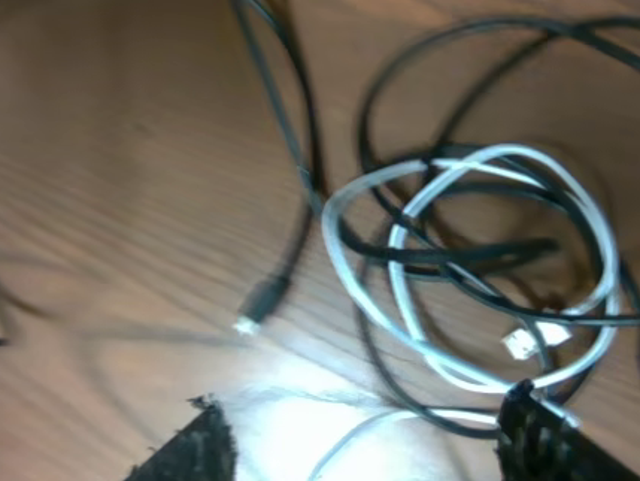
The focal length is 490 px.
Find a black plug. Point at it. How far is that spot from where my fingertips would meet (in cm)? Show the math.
Where the fingertips would meet: pixel (351, 441), depth: about 9.5 cm
Black plug: pixel (264, 298), depth: about 24.8 cm
Forward = object depth - fingertip depth = 24.8 - 9.5 = 15.3 cm
Right of the fingertips: about -4.4 cm
Down from the fingertips: about -1.7 cm
Distance = sqrt(forward^2 + right^2 + down^2) = sqrt(15.3^2 + (-4.4)^2 + (-1.7)^2) = 16.0 cm
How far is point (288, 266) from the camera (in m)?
0.24
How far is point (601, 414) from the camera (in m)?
0.21
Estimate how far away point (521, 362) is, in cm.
21.8
